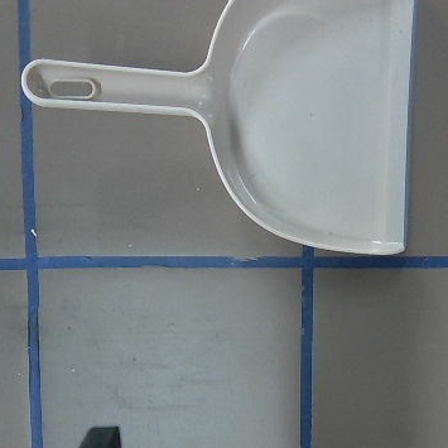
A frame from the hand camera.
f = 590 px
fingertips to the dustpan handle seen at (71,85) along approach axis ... 30.4 centimeters
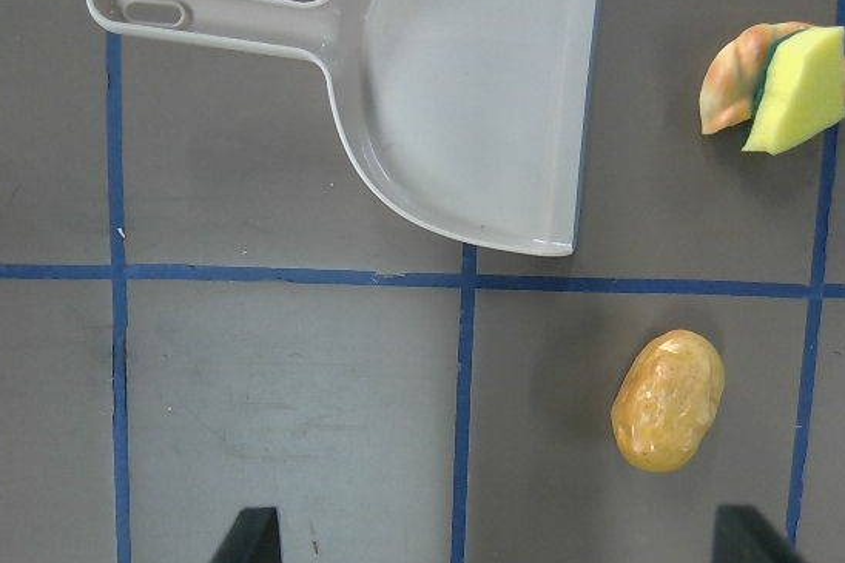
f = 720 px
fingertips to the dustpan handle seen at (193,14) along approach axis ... 28.5 centimeters
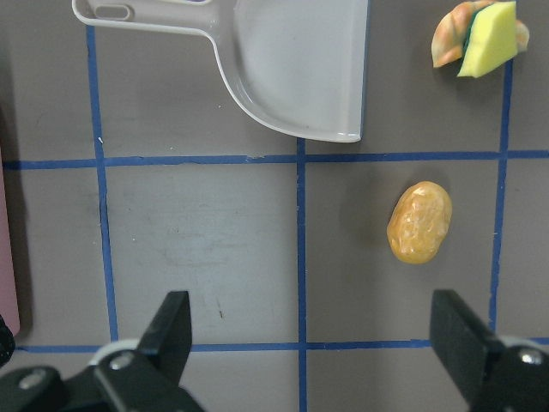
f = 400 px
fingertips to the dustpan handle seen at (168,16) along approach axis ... 28.4 centimeters
